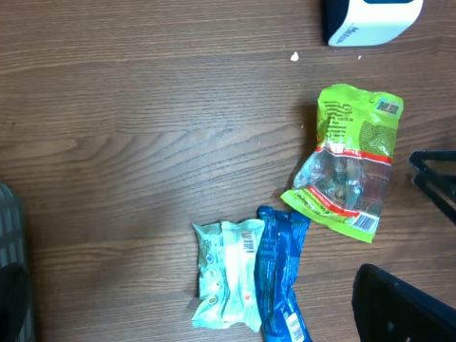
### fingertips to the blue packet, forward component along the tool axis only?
In the pointing direction, the distance still to close between the jaws and the blue packet is 0.212 metres.

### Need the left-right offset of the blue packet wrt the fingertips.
The side-to-side move that centers the gripper on the blue packet is 0.110 metres right.

